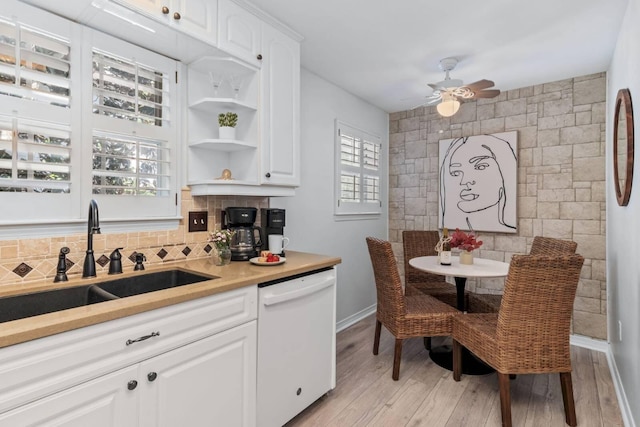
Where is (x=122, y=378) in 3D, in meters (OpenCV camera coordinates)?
(-0.71, 0.59, 1.20)

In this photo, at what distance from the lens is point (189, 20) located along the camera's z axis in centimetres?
173

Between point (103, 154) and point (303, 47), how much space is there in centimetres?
167

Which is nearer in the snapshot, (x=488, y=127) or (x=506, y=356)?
(x=506, y=356)

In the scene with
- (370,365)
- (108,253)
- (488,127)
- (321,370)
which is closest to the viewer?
(108,253)

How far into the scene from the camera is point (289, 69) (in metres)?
2.38

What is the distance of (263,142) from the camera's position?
2.21 meters

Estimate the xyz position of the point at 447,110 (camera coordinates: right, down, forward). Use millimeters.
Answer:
(1079, -872, 2818)

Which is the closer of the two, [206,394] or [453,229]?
[206,394]

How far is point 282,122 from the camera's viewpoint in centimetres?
234

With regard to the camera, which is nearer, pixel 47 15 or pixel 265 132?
pixel 47 15

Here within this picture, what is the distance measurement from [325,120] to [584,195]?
254cm

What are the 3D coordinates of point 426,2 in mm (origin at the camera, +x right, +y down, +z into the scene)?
(649, -1286, 2029)

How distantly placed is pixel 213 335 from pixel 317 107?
2336mm

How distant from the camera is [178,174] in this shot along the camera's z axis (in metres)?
2.07

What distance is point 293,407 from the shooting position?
1935 millimetres

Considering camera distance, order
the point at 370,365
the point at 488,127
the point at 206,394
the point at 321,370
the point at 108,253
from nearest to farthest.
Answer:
the point at 206,394, the point at 108,253, the point at 321,370, the point at 370,365, the point at 488,127

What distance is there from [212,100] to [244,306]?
1228mm

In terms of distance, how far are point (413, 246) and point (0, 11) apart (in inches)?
132

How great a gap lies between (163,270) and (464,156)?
10.7 feet

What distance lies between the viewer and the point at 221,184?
2.07 meters

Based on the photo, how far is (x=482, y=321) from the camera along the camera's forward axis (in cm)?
228

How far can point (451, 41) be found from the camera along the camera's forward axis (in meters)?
2.50
